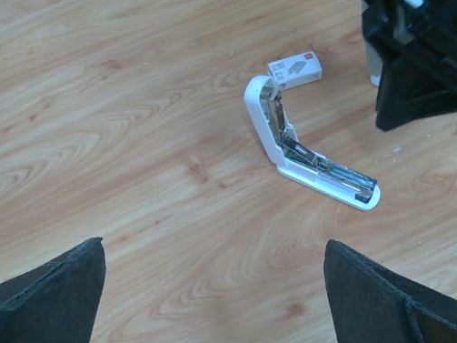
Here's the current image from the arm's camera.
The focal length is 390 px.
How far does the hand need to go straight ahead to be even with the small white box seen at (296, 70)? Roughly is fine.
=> Measured along the approach axis, the fingertips are short of the small white box seen at (296, 70) by 31cm.
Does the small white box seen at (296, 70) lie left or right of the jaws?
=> To reach the small white box seen at (296, 70), the hand has to go right.
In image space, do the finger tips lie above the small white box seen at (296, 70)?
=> No.
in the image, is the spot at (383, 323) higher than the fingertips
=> No.
